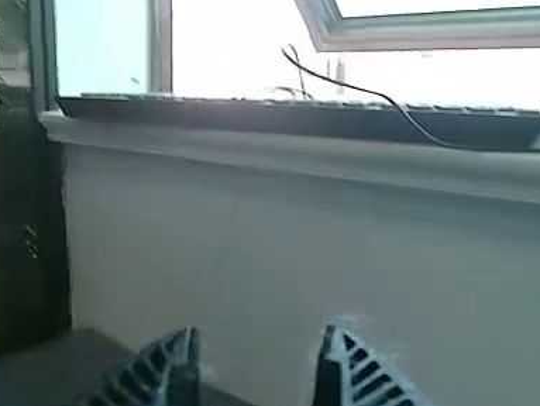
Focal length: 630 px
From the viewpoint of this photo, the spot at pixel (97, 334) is 762 mm away.
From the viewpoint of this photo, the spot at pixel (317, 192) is 540 mm away.
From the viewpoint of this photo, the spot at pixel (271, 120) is 537 mm away.
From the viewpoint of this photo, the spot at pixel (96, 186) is 740 mm away.
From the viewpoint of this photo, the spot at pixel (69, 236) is 795 mm away.
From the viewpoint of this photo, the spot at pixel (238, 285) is 608 mm away.
